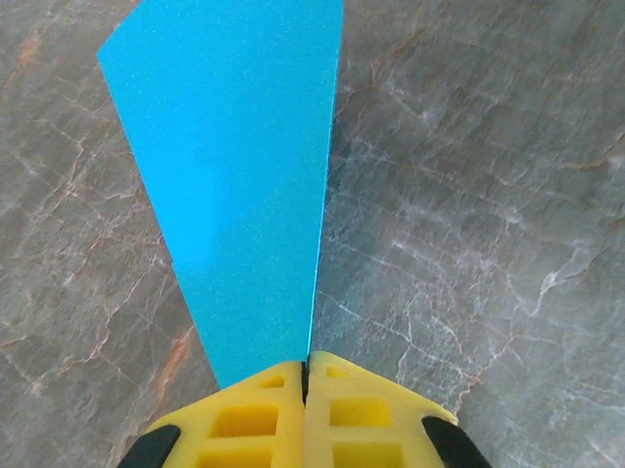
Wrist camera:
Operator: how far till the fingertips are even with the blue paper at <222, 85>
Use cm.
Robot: 8.4cm
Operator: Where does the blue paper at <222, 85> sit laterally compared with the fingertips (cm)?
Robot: 3.5cm to the left
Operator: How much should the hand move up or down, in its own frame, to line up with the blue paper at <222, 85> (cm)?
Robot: 6.0cm up
